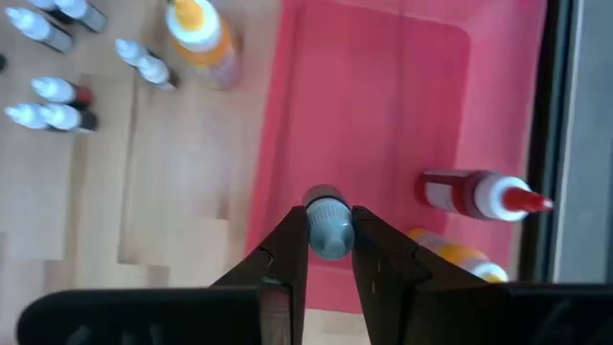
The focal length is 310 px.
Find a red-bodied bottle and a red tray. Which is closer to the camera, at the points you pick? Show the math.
Red-bodied bottle: at (475, 195), depth ≈ 19.9 cm
Red tray: at (384, 105), depth ≈ 27.9 cm
Comparison: 19.9 < 27.9
Answer: red-bodied bottle
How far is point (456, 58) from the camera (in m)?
0.285
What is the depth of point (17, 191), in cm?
25.1
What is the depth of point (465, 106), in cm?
28.6
